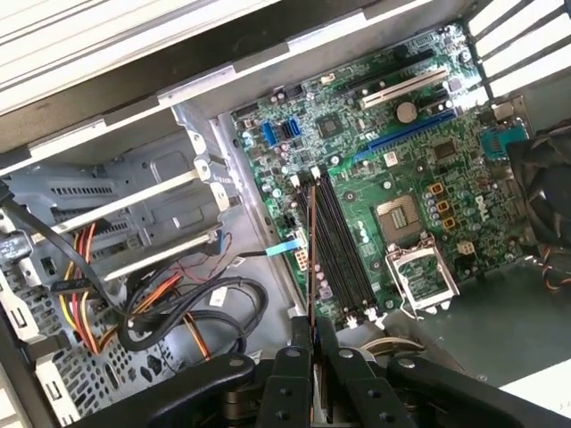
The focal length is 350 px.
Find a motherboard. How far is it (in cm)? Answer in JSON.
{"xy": [421, 213], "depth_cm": 35.5}
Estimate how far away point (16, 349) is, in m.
0.200
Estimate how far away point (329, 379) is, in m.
0.109
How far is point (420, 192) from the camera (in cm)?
35.3
